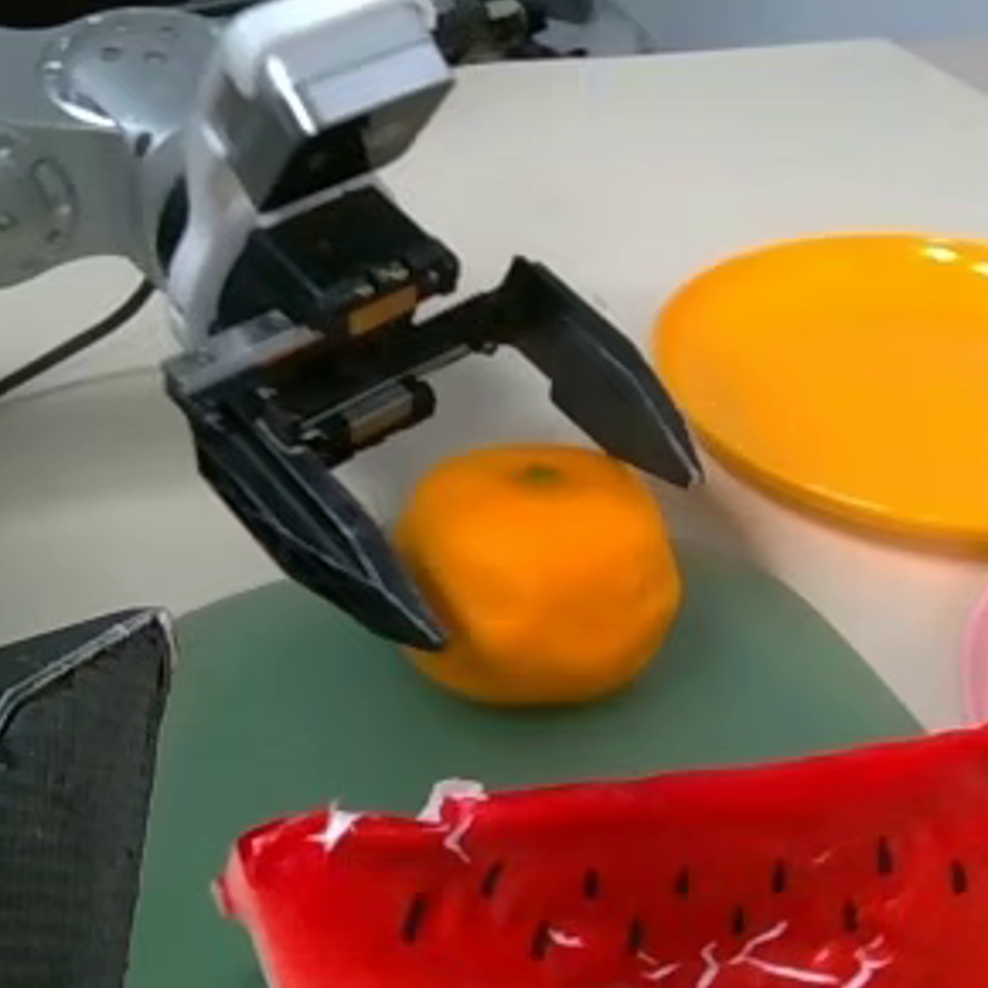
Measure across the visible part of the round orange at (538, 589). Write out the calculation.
Physical span ≈ 6.0 cm
Edges: (538, 448), (538, 703)
Span in the image = 703 - 448 = 255 px
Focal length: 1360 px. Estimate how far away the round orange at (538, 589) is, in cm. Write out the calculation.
Depth = focal length · physical span / span in the image = 1360 · 6.0 / 255 = 32.0 cm
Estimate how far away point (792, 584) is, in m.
0.39
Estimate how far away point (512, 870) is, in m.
0.21
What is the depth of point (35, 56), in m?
0.33
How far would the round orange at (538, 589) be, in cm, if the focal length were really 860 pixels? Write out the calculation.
Depth = focal length · physical span / span in the image = 860 · 6.0 / 255 = 20.2 cm
